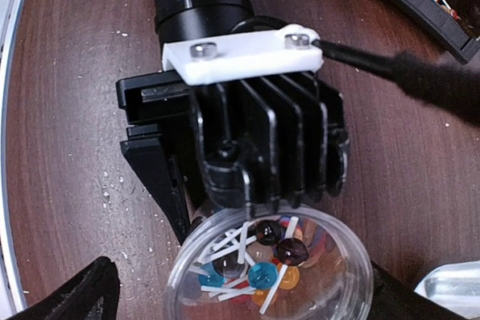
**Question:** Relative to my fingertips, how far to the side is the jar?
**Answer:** Lining my fingers up with the jar takes a sideways move of 1.8 cm right.

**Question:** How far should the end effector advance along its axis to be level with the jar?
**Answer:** Along the gripper's pointing direction, the jar lies ahead of the fingertips by 1.6 cm.

